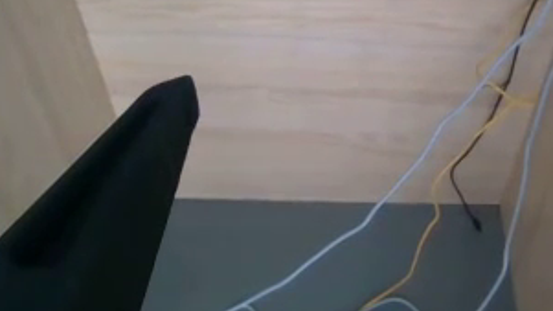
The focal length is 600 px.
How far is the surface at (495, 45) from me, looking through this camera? Approximately 89.3 cm
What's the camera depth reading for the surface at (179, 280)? Approximately 116.7 cm
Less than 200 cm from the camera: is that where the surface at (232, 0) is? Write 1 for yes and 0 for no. 1
